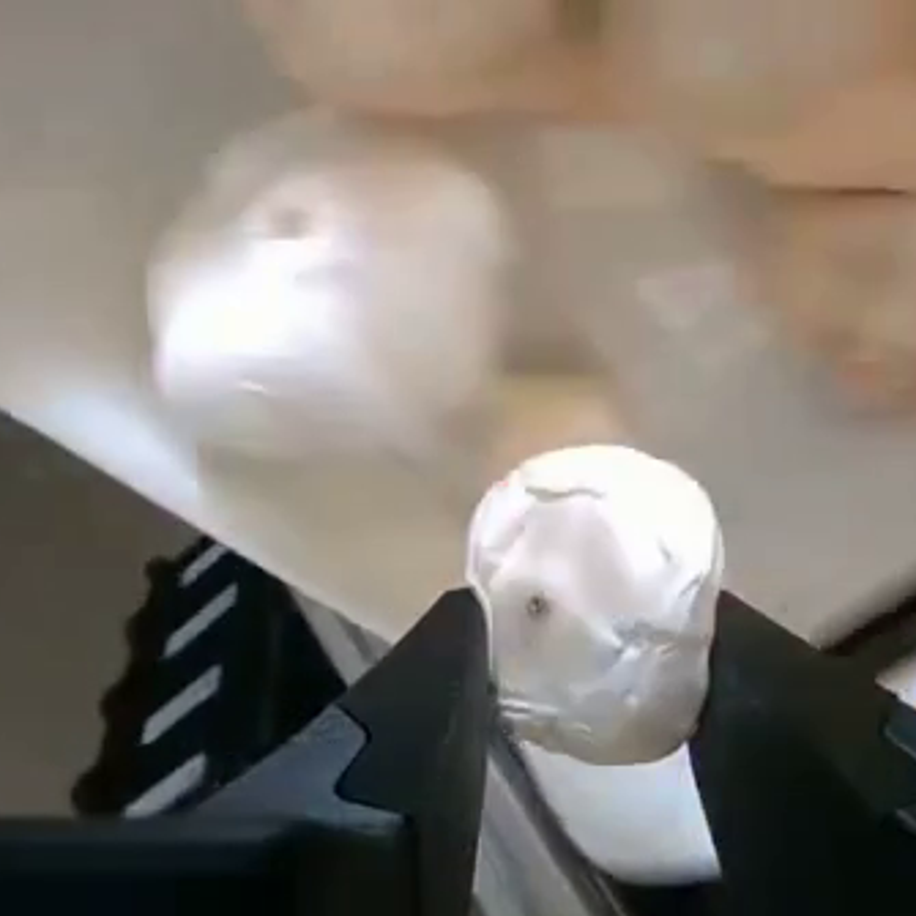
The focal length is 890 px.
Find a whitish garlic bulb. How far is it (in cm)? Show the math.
Position in the image: (594, 561)
Edge pixels: (596, 447), (596, 761)
Apparent size = 761 − 447 = 314 px
Physical size ≈ 3.6 cm
Distance = focal length × physical size ÷ apparent size = 890 × 3.6 ÷ 314 = 10.2 cm
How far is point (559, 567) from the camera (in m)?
0.102
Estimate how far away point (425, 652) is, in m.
0.086
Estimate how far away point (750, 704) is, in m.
0.081
